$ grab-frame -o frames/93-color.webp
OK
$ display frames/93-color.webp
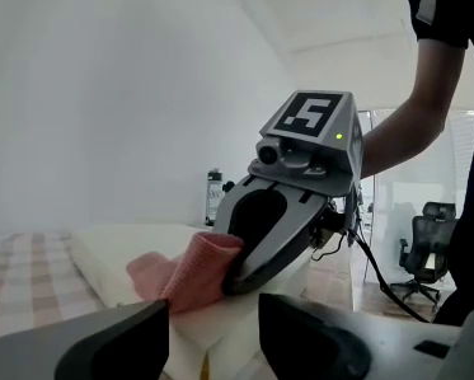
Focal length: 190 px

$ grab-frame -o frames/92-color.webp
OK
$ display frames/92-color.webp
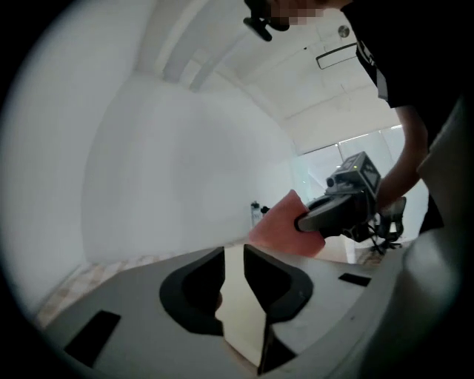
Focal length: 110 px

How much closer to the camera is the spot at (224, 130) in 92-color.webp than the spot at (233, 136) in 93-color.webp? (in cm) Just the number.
24.8

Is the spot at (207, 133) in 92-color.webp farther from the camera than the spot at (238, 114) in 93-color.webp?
No

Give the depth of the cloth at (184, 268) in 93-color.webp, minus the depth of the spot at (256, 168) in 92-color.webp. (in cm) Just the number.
-96.2

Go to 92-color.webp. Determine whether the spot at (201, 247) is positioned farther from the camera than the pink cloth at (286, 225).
Yes

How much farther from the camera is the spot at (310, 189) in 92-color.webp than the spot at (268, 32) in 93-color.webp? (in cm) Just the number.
34.0

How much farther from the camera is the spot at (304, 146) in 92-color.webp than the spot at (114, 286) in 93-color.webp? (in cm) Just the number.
246.9

